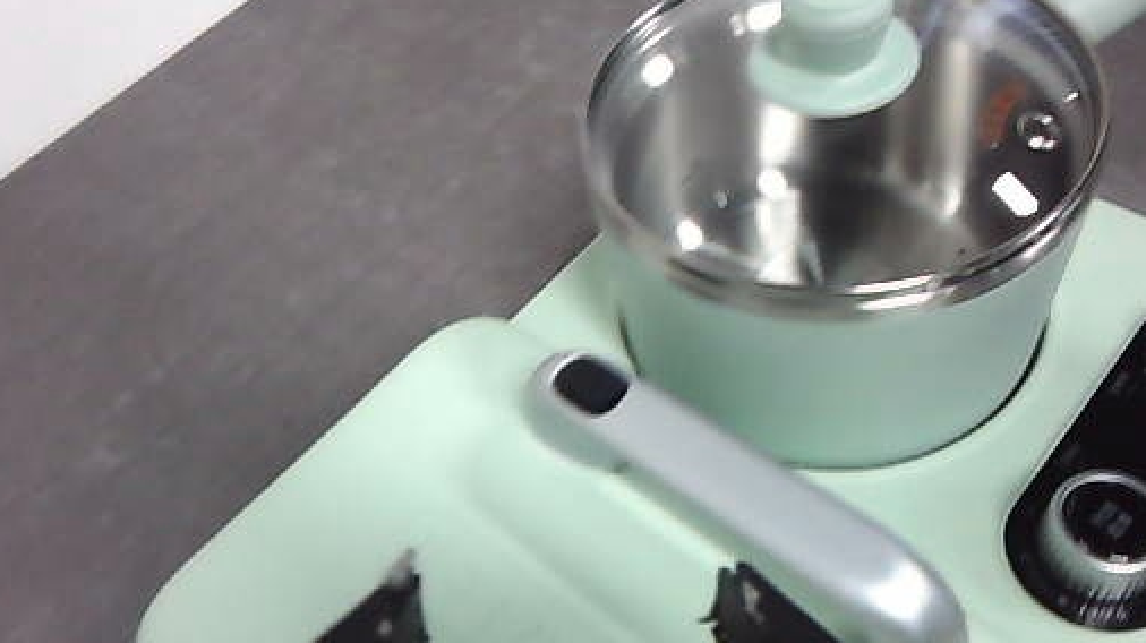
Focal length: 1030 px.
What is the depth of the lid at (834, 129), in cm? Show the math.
Physical size ≈ 15.5 cm
Edges: (587, 129), (1104, 129)
Size in pixels = 1104 - 587 = 517 px
Distance = focal length * physical size / size in pixels = 1030 * 15.5 / 517 = 30.9 cm
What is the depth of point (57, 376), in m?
0.511
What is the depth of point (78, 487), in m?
0.468
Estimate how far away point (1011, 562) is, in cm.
31.9
